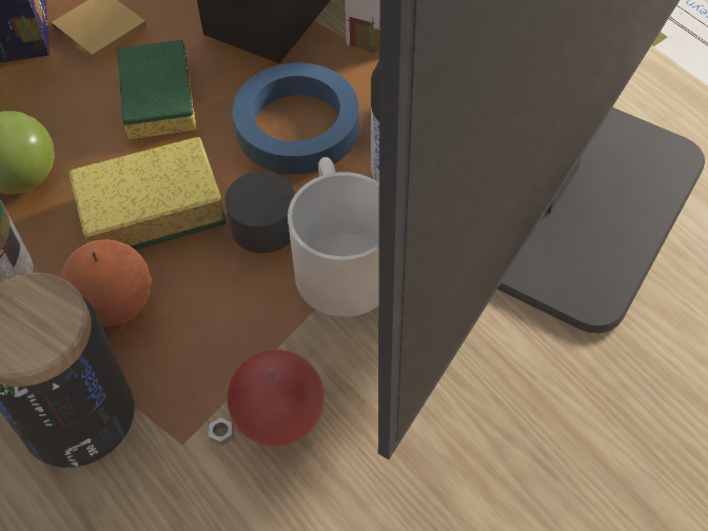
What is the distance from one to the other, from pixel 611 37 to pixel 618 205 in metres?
0.195

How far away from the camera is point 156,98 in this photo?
0.852 m

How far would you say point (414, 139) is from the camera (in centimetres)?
37.9

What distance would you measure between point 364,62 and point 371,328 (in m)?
0.283

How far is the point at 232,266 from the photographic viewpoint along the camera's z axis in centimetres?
78.4

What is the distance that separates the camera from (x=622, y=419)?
27.68 inches

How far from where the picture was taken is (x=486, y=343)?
740 mm

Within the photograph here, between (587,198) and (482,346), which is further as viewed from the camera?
(587,198)

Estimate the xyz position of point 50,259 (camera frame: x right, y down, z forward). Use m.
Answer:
(-0.241, -0.005, 0.790)

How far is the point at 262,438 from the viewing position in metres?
0.663

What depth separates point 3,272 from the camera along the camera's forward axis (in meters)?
0.640

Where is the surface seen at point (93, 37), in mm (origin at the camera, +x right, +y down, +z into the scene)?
(-240, -211, 918)

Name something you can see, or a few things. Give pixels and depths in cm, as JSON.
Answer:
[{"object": "monitor", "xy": [498, 169], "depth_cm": 52.3}, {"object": "tile", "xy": [99, 26], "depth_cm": 92.6}, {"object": "sponge", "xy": [155, 90], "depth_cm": 85.8}]

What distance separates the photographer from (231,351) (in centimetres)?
74.0

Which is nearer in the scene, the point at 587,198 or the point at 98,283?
the point at 98,283

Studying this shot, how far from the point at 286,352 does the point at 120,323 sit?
142 mm

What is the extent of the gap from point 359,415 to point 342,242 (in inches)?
5.91

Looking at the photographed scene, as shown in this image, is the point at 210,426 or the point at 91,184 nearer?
the point at 210,426
